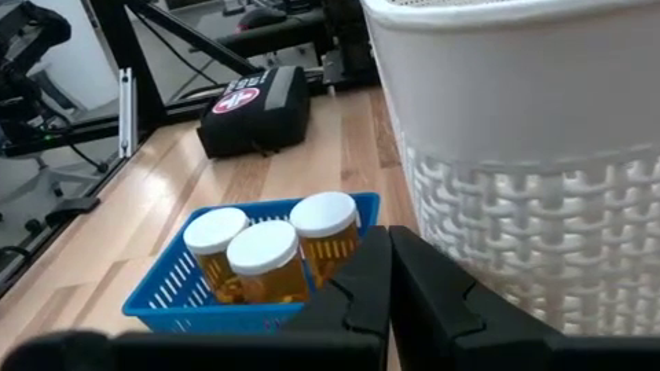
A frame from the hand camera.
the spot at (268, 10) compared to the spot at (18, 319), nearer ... The spot at (18, 319)
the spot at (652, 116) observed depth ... 6.1 centimetres
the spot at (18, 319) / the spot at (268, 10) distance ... 90.4 centimetres
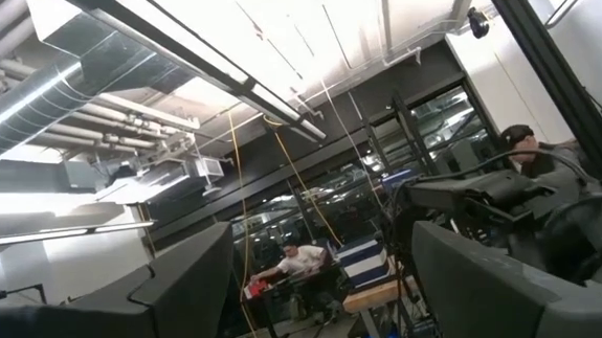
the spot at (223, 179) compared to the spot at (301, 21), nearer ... The spot at (301, 21)
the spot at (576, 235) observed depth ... 30.2 centimetres
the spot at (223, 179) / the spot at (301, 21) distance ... 271.4 centimetres
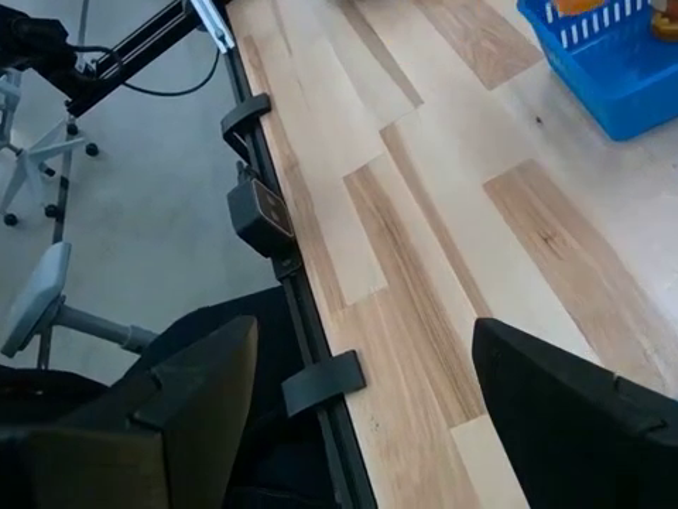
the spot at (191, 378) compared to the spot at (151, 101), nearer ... The spot at (191, 378)
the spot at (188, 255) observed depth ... 178.1 centimetres
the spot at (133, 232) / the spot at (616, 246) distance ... 207.2 centimetres
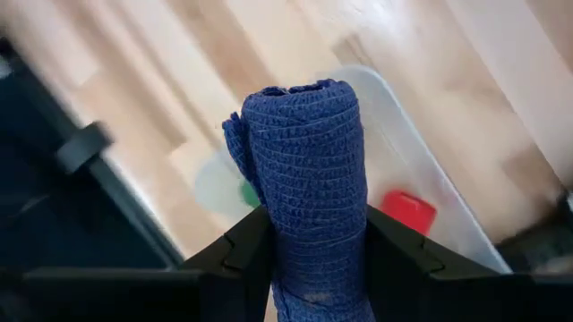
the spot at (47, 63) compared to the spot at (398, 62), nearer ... The spot at (398, 62)
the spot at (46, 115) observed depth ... 28.6 centimetres
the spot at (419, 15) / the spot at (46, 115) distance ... 35.4 centimetres
